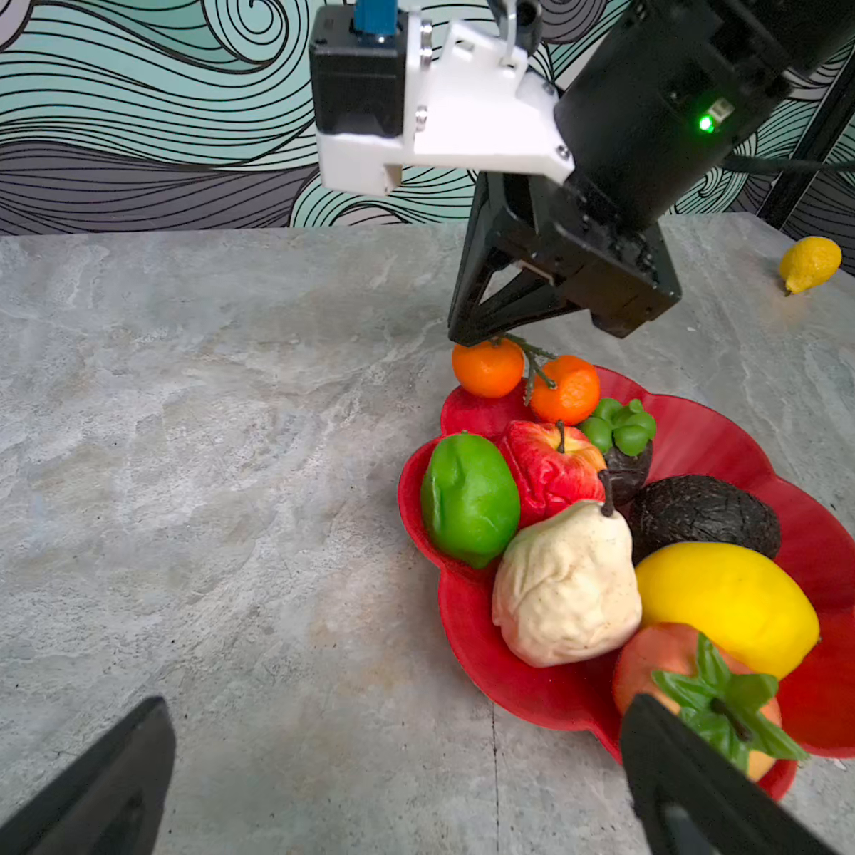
finger-to-red fruit bowl at column 833, row 667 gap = 25.9 cm.
the tiny oranges at column 487, row 365 range from camera = 28.7 cm.
gap fingertips the strawberry at column 678, row 667 = 15.1 cm.
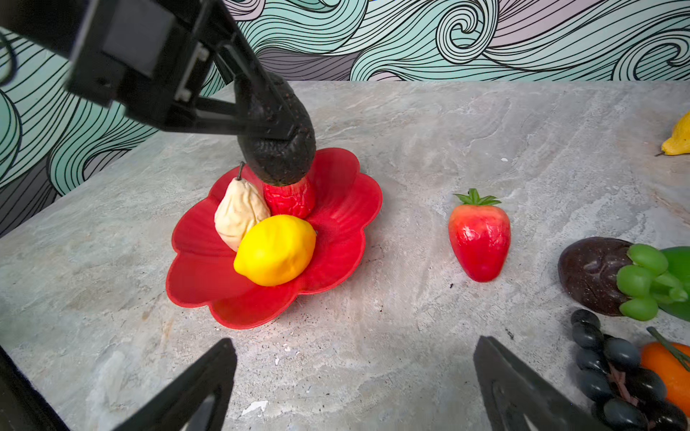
finger-to-avocado at column 281, row 161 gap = 13.1 cm.
